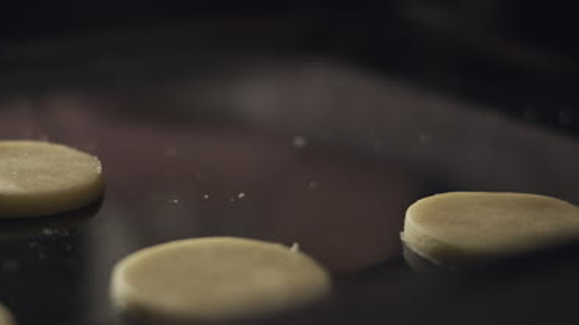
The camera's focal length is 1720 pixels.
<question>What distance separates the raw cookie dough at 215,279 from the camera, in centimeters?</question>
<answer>I'd estimate 47.7 centimeters.</answer>
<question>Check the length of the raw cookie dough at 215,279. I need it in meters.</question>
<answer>0.060 meters end to end.</answer>
